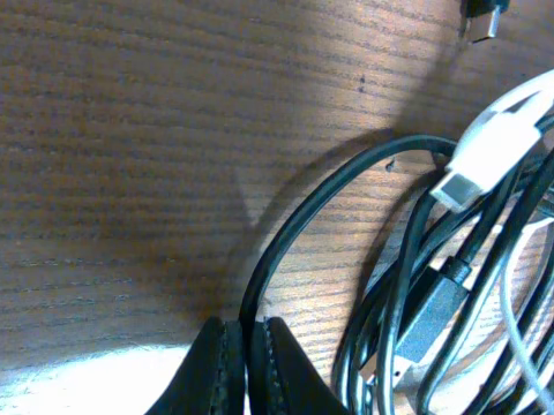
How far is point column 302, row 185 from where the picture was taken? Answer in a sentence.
From the viewpoint of this photo, point column 302, row 185 is 10.0 cm away.
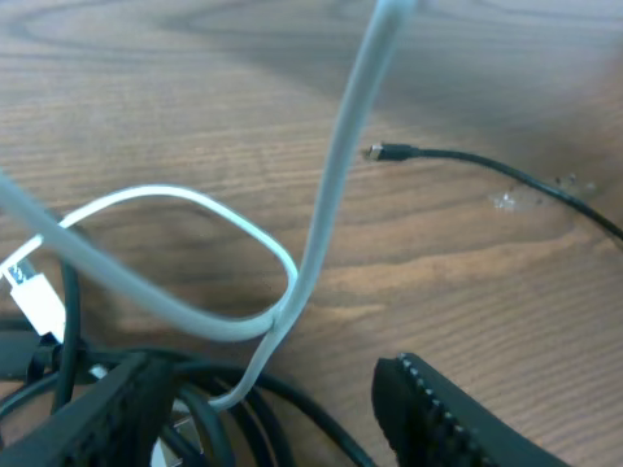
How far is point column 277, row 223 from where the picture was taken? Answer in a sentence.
From the viewpoint of this photo, point column 277, row 223 is 21.3 cm away.
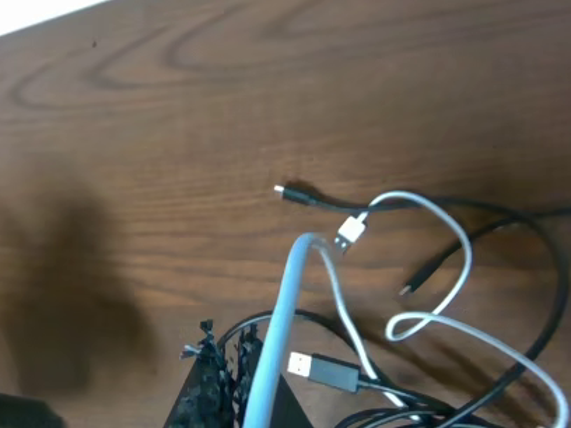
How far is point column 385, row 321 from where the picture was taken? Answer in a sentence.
From the viewpoint of this photo, point column 385, row 321 is 30.6 cm away.
